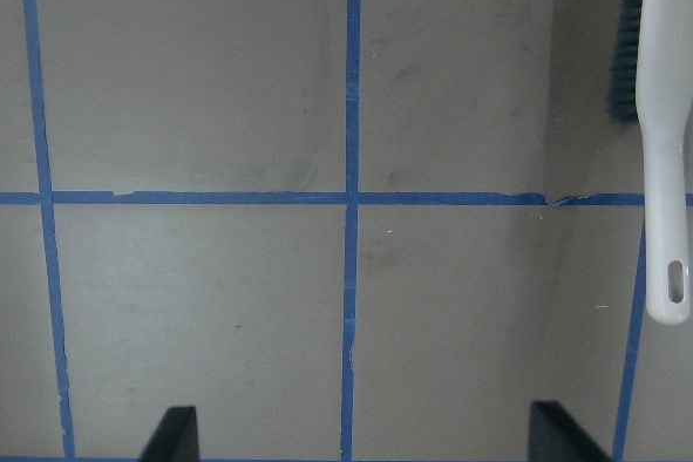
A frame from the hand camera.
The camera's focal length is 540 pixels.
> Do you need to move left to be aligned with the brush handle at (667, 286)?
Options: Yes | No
No
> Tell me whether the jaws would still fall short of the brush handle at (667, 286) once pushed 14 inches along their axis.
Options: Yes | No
No
